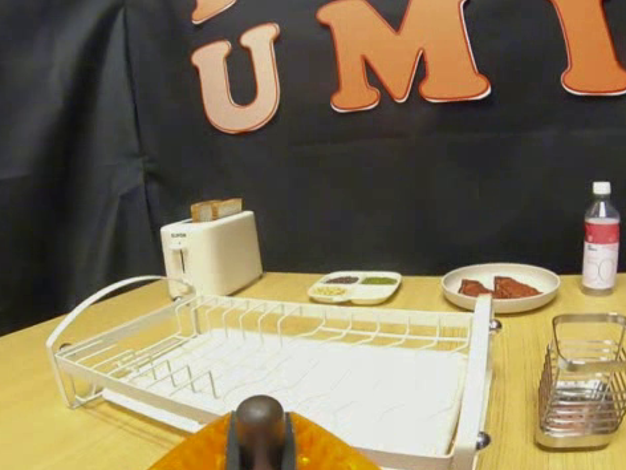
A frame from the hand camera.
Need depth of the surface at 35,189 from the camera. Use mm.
915mm
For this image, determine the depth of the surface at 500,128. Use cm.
76.9cm
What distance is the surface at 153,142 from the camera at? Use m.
1.158m
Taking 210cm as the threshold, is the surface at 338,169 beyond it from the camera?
no
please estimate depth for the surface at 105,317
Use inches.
25.8in
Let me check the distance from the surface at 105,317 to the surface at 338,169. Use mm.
589mm
